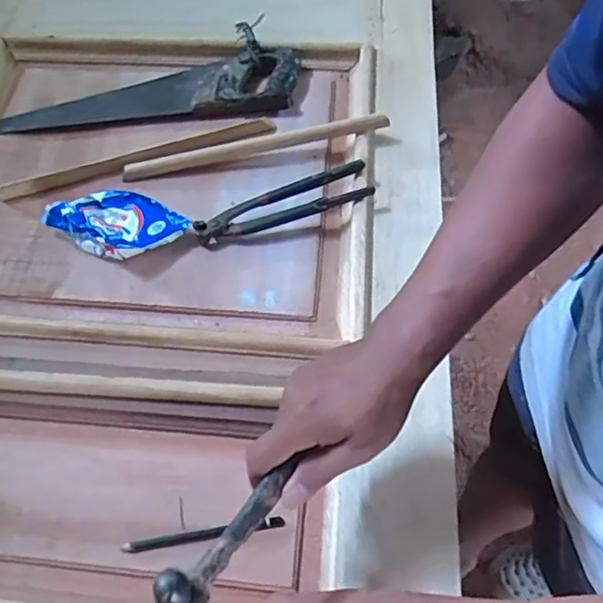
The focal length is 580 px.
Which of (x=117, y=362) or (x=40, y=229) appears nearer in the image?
(x=117, y=362)

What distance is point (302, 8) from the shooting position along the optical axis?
39.70 inches

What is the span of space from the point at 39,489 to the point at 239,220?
1.224 feet

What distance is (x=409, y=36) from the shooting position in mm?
921

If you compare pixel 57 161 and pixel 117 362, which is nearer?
pixel 117 362

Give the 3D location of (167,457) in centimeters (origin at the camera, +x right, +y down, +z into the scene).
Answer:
(-13.8, 16.1, 58.4)

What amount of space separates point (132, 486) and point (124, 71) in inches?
24.83

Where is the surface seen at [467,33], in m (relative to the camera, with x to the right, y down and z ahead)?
(0.593, -0.962, 2.160)

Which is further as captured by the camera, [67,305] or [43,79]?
[43,79]

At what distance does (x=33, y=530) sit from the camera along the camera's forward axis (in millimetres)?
545

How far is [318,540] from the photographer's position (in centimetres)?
54.6

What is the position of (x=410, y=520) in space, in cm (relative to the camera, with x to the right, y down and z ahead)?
(10.1, 20.5, 53.9)

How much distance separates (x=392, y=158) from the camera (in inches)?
30.37

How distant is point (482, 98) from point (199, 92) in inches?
59.68

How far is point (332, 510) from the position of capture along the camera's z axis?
548 millimetres

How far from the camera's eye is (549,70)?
437 mm

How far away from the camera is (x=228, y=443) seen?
1.930 ft

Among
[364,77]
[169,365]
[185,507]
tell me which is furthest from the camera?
[364,77]

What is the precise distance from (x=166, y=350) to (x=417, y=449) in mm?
284

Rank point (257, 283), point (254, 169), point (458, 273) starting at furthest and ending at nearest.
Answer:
point (254, 169) → point (257, 283) → point (458, 273)

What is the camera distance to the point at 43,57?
0.926 m

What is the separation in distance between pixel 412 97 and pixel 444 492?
55.2 cm

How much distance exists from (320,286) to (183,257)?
0.561 ft
